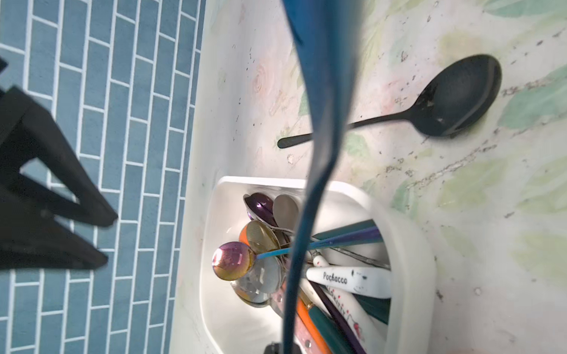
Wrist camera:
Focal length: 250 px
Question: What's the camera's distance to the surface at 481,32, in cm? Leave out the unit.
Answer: 16

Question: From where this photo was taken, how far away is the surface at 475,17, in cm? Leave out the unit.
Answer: 16

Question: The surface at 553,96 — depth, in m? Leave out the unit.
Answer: 0.13

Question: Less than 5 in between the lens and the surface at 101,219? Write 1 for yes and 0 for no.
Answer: 0

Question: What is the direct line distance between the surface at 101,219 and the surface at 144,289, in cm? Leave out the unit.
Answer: 55

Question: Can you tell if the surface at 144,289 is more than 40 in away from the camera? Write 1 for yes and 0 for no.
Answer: 0

